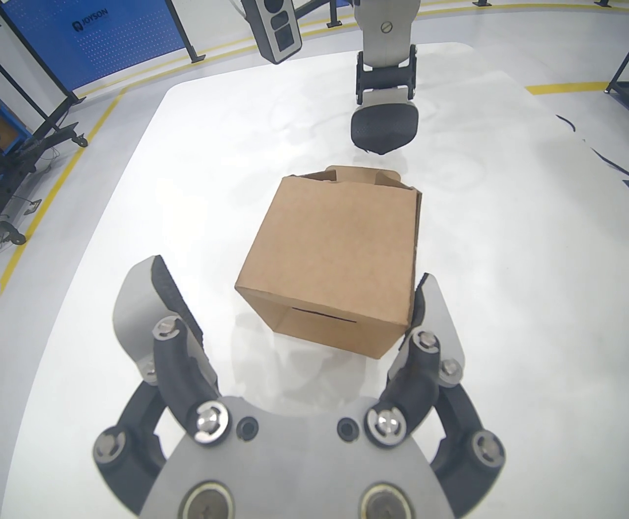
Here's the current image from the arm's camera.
Find the depth of the point at x=500, y=152.
Options: 25 centimetres | 15 centimetres

25 centimetres

Is the point at x=168, y=212 further away from the camera than the point at x=391, y=95?
Options: No | Yes

Yes

How much distance separates the camera from the point at x=509, y=218?
Options: 21 centimetres | 13 centimetres

21 centimetres

